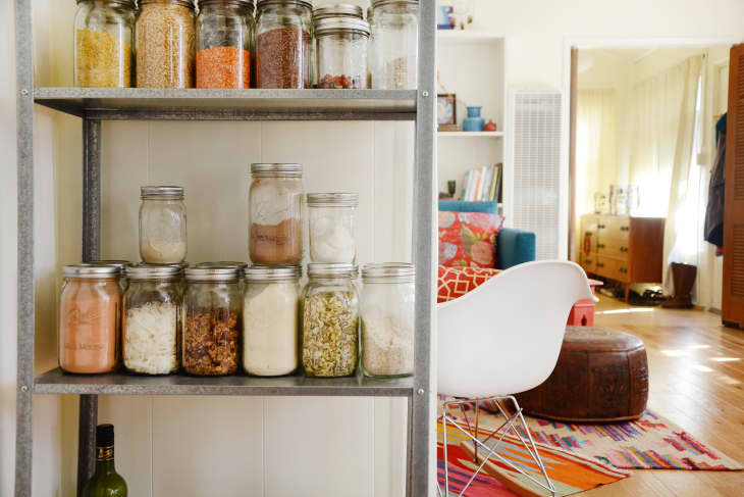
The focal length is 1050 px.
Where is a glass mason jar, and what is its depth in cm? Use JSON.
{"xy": [330, 321], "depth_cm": 169.1}
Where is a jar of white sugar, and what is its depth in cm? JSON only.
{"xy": [387, 319], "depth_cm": 171.0}
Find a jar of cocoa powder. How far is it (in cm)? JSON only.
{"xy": [275, 214], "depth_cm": 173.8}
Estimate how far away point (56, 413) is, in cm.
193.7
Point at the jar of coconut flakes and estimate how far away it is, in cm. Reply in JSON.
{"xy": [153, 319], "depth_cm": 169.6}
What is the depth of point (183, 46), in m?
1.708
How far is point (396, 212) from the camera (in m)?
1.969
